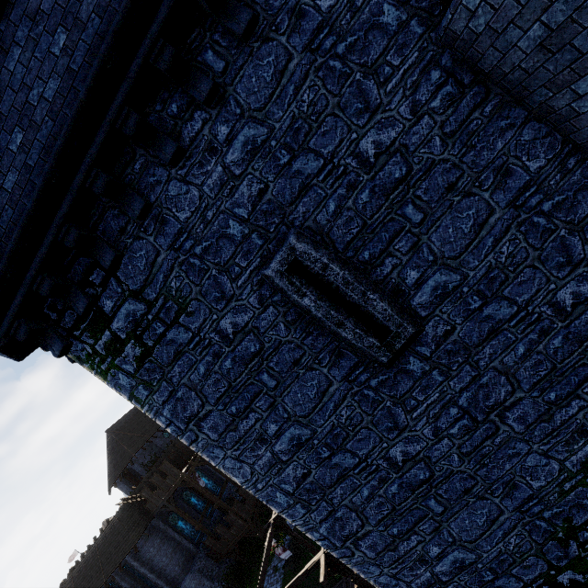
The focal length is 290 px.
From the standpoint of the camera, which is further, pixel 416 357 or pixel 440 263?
pixel 416 357

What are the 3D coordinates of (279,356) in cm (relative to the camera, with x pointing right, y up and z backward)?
(-24, -106, -493)

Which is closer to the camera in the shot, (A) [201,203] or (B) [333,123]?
(B) [333,123]

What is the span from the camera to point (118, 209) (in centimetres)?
482

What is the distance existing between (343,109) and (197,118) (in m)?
2.15

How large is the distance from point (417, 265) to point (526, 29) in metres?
2.71

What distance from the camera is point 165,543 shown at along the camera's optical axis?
96.0 feet

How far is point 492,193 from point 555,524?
18.0 ft

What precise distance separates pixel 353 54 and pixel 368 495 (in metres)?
6.94

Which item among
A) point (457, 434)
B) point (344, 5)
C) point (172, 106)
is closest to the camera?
point (344, 5)

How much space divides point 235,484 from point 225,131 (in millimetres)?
35629

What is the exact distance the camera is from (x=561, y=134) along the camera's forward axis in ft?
12.6

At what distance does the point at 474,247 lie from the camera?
13.9ft

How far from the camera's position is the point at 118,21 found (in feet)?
12.5

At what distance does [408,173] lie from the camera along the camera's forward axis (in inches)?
165

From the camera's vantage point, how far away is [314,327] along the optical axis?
4.77m

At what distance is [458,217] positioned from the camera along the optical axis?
421 centimetres

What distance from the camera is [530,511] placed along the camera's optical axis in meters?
4.86

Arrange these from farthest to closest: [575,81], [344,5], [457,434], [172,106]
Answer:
[457,434]
[172,106]
[344,5]
[575,81]

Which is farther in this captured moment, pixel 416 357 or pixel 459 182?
pixel 416 357

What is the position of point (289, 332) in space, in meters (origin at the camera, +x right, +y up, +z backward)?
(-0.07, -0.63, -4.83)

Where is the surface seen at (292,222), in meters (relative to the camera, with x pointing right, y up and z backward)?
(-0.02, 1.09, -4.51)

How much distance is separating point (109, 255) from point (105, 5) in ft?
10.9
